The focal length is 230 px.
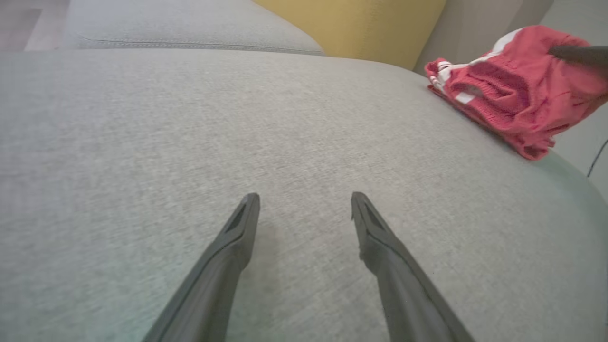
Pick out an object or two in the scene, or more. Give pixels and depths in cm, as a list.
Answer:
- garment (512, 95): 25.1 cm

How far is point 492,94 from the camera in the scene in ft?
0.895

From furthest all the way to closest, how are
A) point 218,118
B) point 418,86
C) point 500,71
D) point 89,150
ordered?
point 418,86 > point 500,71 > point 218,118 > point 89,150

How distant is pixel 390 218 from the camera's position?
13.6 cm

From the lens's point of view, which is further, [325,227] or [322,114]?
[322,114]

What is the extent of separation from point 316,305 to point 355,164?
96 millimetres

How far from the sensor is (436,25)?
2.225 feet

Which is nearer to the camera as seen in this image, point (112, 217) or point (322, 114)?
point (112, 217)

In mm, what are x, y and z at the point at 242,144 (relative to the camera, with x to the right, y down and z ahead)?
(-38, -23, 144)

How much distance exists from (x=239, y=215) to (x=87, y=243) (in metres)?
0.057

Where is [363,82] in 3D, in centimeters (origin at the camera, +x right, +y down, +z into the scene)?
(7.6, -12.7, 29.6)

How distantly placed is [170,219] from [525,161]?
14.22 inches

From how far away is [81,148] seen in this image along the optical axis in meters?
0.112

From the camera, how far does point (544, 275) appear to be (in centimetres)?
14.5

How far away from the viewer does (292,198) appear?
0.125m

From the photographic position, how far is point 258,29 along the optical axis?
0.517 m

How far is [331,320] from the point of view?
9.1 cm

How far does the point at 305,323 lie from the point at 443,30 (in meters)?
0.874
